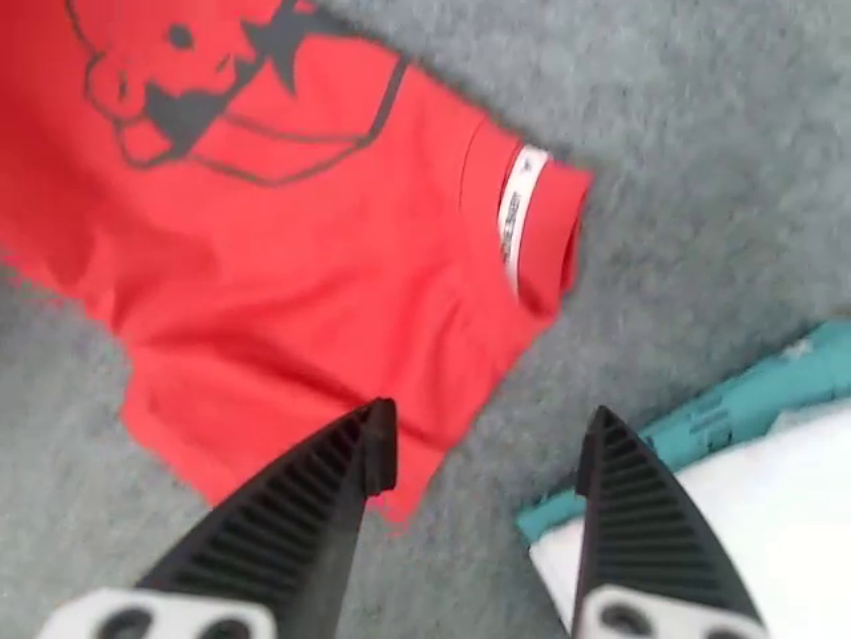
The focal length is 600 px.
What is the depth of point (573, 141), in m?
0.25
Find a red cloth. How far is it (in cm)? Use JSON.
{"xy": [255, 192], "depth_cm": 24.8}
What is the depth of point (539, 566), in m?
0.26
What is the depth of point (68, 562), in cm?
26.0
